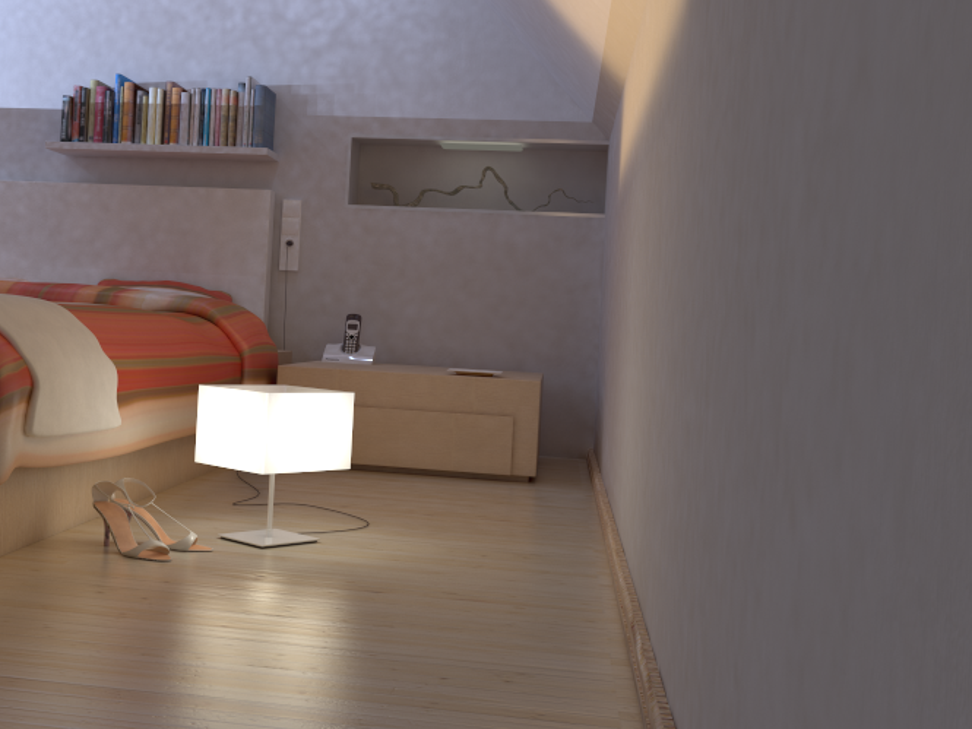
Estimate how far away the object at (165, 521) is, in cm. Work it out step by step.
Endpoints: (120, 479), (193, 552)
True size ≈ 21.5 cm
Size in the image = √((193 − 120)² + (552 − 479)²) = 103 px
Focal length ≈ 1300 px
Distance from the camera = focal length × true size ÷ size in the image = 1300 × 21.5 ÷ 103 = 271.4 cm
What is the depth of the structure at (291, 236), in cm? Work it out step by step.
Endpoints: (292, 199), (287, 272)
True size ≈ 29.4 cm
Size in the image = √((292 − 287)² + (272 − 199)²) = 73 px
Distance from the camera = focal length × true size ÷ size in the image = 1300 × 29.4 ÷ 73 = 523.6 cm
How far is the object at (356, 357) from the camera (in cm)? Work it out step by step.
Endpoints: (323, 352), (374, 355)
True size ≈ 19.5 cm
Size in the image = √((374 − 323)² + (355 − 352)²) = 51 px
Distance from the camera = focal length × true size ÷ size in the image = 1300 × 19.5 ÷ 51 = 497.1 cm
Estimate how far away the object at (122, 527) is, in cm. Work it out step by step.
Endpoints: (97, 482), (160, 561)
True size ≈ 20.3 cm
Size in the image = √((160 − 97)² + (561 − 482)²) = 101 px
Distance from the camera = focal length × true size ÷ size in the image = 1300 × 20.3 ÷ 101 = 261.3 cm
